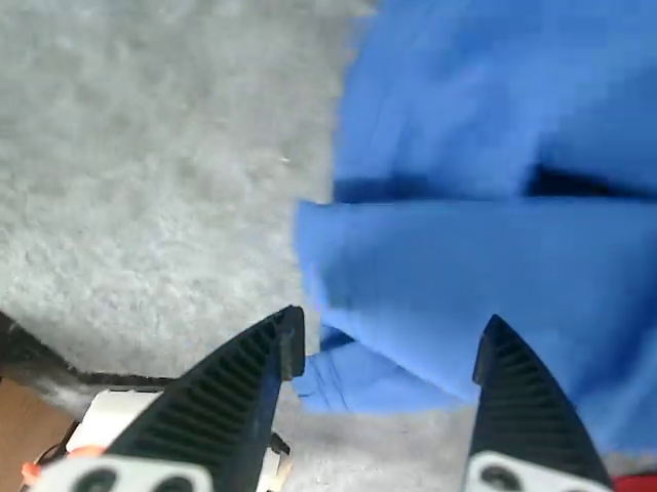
| viewer distance to the point at 66,173 | 15.4cm |
| depth of the point at 15,118 | 14.4cm |
| larger camera distance the point at 515,134 or the point at 490,402 | the point at 515,134 |
| line length the point at 296,240 to the point at 515,134 | 7.6cm |
| the point at 475,108 vs the point at 296,240 nearer camera | the point at 475,108 |
| depth at the point at 164,168 | 14.9cm |
| est. distance the point at 66,173 to the point at 164,168 | 3.5cm |
